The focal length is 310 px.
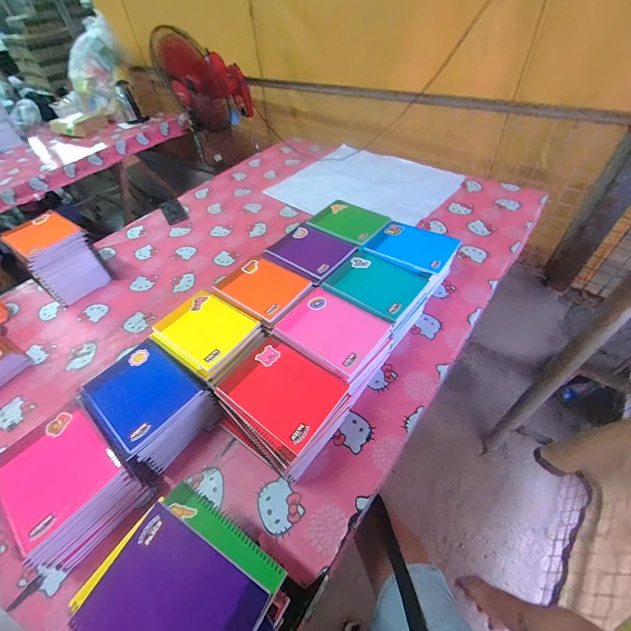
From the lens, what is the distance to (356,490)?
0.549 m

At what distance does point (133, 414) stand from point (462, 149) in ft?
4.990

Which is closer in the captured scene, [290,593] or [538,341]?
[290,593]

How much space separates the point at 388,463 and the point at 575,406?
149.6 centimetres

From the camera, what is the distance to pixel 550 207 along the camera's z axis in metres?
1.274

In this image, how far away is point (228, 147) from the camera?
2.023 metres

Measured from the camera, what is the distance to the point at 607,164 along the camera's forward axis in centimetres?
100.1

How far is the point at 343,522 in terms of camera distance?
518mm

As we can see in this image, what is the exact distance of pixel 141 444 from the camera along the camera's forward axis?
536 millimetres

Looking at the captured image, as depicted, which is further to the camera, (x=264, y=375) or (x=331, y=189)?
(x=331, y=189)

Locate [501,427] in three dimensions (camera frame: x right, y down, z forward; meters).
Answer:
(0.920, 0.556, 1.535)

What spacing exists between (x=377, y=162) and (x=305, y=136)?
0.741 metres

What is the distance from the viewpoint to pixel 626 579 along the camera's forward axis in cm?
82.9

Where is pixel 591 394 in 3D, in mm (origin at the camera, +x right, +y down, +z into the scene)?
(1315, 377, 1482)

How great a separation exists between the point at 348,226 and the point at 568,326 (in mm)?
1276

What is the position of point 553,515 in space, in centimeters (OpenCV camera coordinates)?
(99.1, 83.5, 129.3)

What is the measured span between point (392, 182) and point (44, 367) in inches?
50.95

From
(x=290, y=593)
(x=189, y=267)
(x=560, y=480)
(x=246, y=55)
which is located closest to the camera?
(x=290, y=593)

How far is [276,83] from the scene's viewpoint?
5.445 ft

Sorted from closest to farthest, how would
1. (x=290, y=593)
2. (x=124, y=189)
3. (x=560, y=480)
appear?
(x=290, y=593) < (x=560, y=480) < (x=124, y=189)

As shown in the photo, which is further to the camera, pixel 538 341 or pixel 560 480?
pixel 538 341

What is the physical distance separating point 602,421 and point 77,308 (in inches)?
87.22

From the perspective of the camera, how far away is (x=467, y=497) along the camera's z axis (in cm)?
133.4
